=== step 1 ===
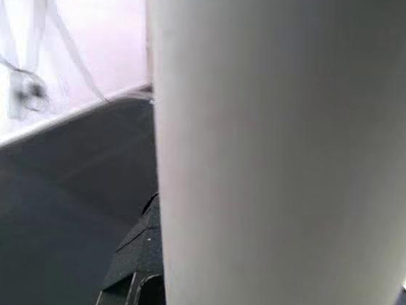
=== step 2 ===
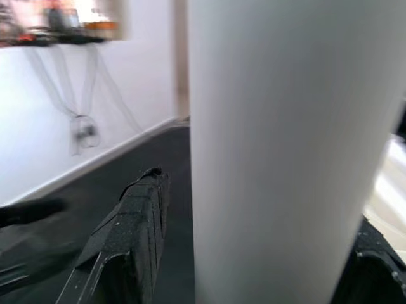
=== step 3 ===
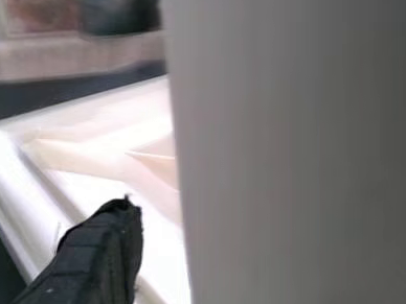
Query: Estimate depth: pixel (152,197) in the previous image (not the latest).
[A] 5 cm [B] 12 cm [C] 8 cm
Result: [C]
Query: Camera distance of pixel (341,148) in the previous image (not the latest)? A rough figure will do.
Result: 4 cm
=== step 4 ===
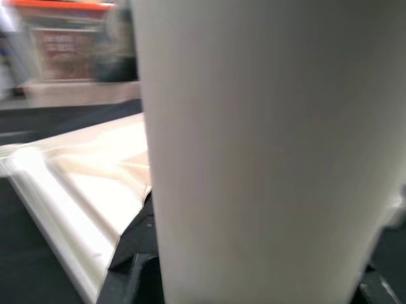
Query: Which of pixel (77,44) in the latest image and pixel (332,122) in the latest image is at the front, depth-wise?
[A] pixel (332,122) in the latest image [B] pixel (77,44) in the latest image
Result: [A]
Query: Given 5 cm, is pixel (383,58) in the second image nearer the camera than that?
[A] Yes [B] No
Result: [A]
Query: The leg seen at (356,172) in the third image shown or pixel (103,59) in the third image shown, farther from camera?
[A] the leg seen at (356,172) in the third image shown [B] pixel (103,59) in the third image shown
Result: [B]
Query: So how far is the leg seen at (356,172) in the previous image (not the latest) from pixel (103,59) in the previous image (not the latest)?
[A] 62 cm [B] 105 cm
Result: [B]
